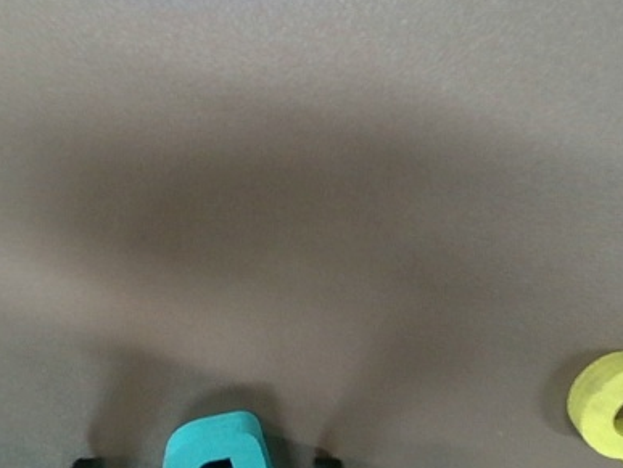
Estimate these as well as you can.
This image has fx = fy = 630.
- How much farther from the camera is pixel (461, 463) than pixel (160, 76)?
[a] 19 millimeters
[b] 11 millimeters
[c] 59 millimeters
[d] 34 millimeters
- d
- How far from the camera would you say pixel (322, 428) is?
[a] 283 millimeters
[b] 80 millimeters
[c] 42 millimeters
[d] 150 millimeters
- d
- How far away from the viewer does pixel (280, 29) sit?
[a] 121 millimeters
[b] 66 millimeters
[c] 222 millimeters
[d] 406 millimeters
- a
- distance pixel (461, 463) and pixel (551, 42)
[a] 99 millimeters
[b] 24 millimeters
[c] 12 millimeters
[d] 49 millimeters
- a
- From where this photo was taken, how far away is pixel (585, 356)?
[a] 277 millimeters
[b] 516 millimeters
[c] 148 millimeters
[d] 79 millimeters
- c
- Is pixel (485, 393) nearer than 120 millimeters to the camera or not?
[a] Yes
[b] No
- b
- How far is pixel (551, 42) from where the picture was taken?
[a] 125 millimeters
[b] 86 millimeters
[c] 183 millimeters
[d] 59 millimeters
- a
